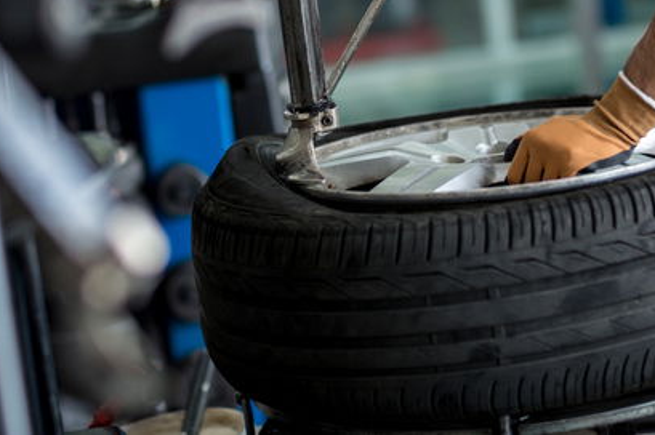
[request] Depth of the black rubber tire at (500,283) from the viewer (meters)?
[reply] 1.825 m
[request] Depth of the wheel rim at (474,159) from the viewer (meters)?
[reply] 2.196 m
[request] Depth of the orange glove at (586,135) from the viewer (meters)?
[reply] 2.080 m
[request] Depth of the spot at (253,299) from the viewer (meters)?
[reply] 1.910 m
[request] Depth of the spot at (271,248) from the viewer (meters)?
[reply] 1.883 m
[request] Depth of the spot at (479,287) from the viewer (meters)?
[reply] 1.826 m
